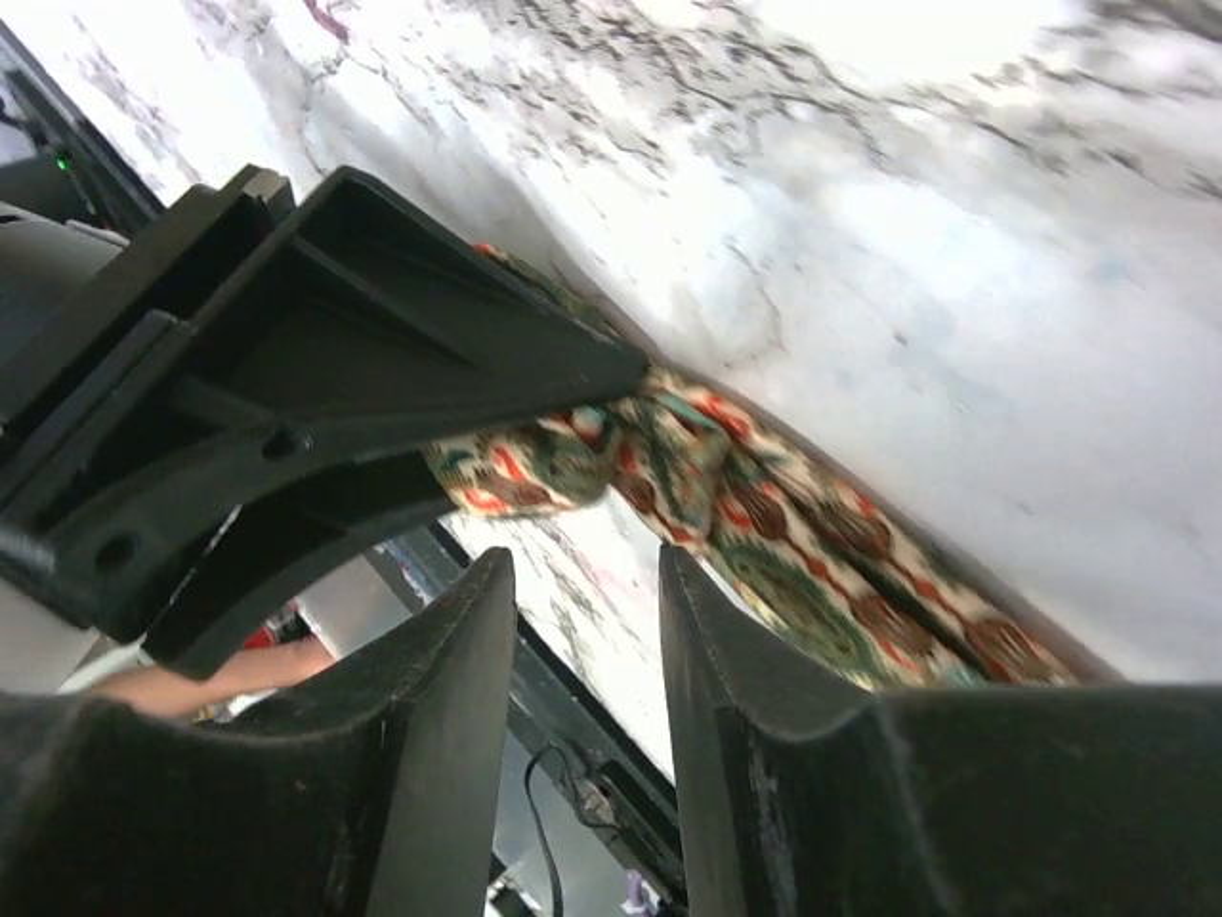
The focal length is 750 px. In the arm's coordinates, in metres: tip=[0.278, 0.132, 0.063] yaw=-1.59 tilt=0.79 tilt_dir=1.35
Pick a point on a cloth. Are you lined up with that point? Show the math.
Cloth: pixel (816, 558)
Where the gripper would land if it went straight down: (691, 480)
Error right in the picture ~ 0.030 m
Error up in the picture ~ -0.008 m
Picture right, in the arm's axes = (cos(yaw), sin(yaw)) = (cos(-1.59), sin(-1.59)) = (-0.019, -1.000)
Picture up, in the arm's axes = (-sin(yaw), cos(yaw)) = (1.000, -0.019)
Move = error right * picture right + error up * picture up = 0.030 * (-0.019, -1.000) + (-0.008) * (1.000, -0.019) = (-0.009, -0.030) m
Goal = tip + move = (0.278, 0.132) + (-0.009, -0.030) = (0.269, 0.102) m
Length of the move = sqrt((-0.009)**2 + (-0.030)**2) = 0.031 m
Lined up (within 0.02 m)? 0.031 >= 0.02, so no
